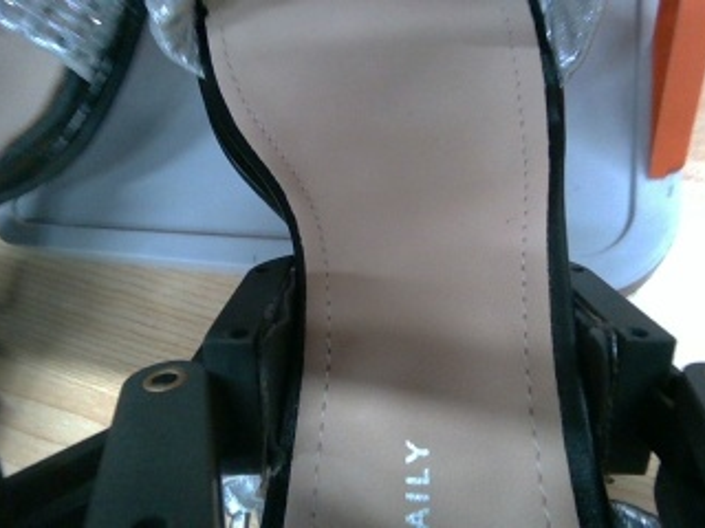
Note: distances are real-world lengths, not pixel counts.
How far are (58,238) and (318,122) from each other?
0.454ft

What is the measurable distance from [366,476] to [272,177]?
0.055 metres

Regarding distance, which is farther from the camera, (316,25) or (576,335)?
(316,25)

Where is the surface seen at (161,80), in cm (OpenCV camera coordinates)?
(-7.3, -7.1, 18.7)

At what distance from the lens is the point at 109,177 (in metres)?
0.183

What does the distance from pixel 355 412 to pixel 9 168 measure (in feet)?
0.419

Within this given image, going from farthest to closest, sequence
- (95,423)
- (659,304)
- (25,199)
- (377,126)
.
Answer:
(25,199) > (95,423) > (659,304) > (377,126)

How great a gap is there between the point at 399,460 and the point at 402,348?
0.017 meters

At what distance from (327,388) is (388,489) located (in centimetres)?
1.8

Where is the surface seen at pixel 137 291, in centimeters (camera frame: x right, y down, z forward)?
(-7.7, 1.0, 17.4)

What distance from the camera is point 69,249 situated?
0.180m

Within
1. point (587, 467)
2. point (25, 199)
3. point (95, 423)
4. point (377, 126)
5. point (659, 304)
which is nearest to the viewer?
point (587, 467)

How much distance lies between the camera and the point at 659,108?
9.8 centimetres

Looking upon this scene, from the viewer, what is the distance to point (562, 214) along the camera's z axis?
0.266 ft

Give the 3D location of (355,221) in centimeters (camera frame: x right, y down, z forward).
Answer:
(0.1, -0.8, 8.6)

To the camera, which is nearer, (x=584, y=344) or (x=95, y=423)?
(x=584, y=344)

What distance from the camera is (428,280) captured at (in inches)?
3.16

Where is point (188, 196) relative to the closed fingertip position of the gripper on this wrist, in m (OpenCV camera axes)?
(-0.069, -0.029, 0.053)

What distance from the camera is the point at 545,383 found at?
71 millimetres

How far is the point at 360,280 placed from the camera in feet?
0.272

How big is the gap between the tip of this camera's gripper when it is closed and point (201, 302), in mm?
82

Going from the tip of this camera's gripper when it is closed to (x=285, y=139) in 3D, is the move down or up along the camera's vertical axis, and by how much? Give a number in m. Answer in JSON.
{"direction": "up", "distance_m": 0.031}

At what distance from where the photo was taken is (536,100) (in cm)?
8.3

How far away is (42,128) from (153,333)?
2.79 inches

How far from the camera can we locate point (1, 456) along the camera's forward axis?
17.8cm

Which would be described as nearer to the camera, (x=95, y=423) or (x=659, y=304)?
(x=659, y=304)

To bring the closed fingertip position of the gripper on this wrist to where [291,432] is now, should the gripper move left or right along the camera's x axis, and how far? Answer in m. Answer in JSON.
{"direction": "left", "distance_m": 0.023}
